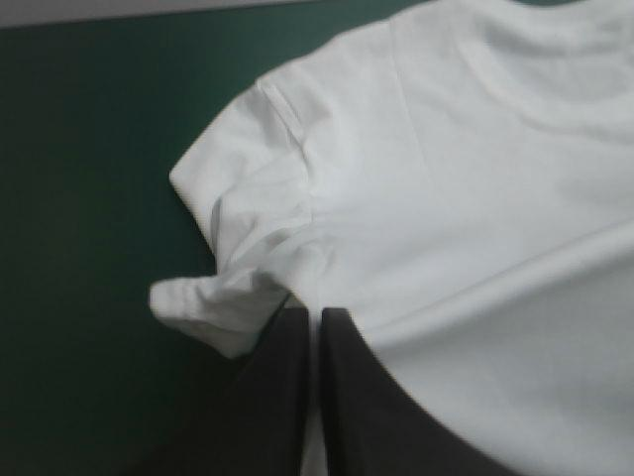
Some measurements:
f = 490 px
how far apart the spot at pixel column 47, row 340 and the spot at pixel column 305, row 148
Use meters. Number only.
0.190
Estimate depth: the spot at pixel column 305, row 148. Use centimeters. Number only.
30.0
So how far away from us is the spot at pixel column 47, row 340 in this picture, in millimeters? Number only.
290
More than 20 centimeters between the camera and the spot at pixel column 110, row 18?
Yes.
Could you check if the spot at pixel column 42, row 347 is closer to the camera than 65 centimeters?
Yes.
